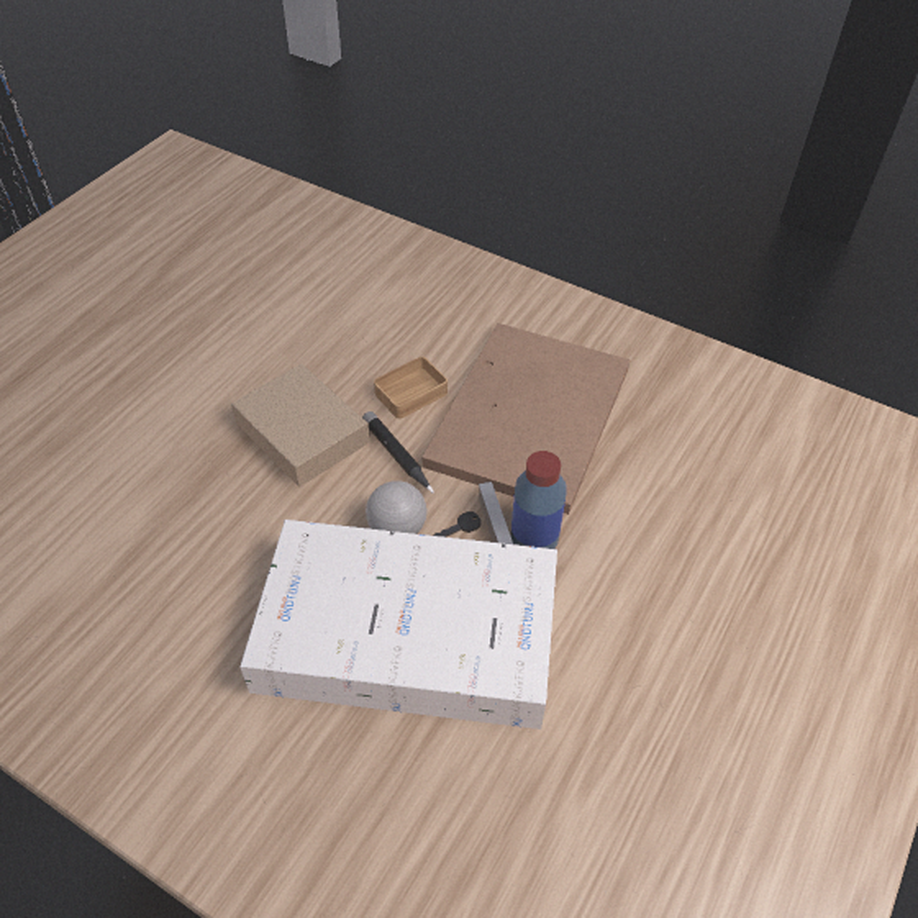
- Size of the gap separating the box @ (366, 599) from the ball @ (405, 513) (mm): 8 mm
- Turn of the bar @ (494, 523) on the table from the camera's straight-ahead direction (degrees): 15 degrees
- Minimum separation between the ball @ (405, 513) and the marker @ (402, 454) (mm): 26 mm
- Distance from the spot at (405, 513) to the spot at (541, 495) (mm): 125 mm
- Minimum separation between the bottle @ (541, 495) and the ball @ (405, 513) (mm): 79 mm
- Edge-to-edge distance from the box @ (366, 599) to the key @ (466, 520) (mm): 27 mm
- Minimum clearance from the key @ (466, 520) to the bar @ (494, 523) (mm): 5 mm
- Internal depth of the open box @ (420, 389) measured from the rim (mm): 18 mm
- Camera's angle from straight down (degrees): 40 degrees
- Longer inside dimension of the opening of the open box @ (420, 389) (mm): 63 mm
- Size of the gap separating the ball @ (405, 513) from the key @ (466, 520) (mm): 15 mm
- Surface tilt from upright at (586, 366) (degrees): 90 degrees
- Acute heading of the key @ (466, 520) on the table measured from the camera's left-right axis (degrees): 30 degrees
